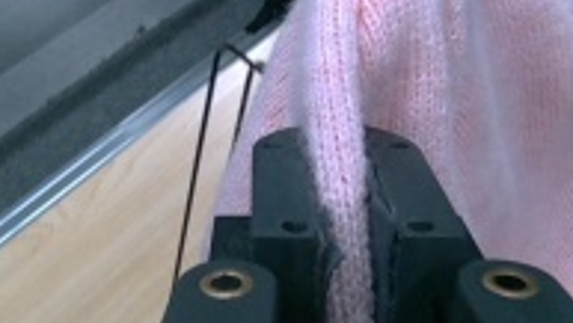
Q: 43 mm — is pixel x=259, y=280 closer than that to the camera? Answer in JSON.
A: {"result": false}
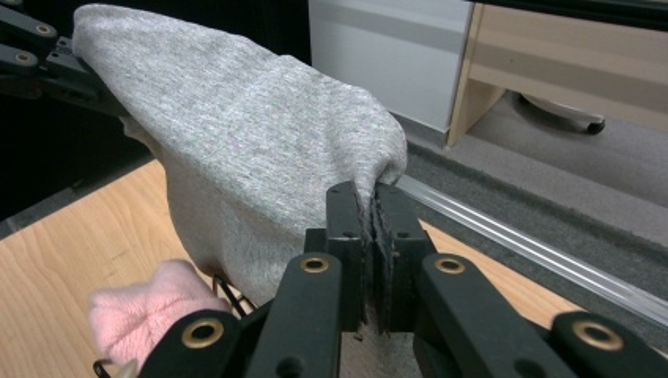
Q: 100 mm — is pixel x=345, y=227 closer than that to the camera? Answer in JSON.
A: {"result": true}
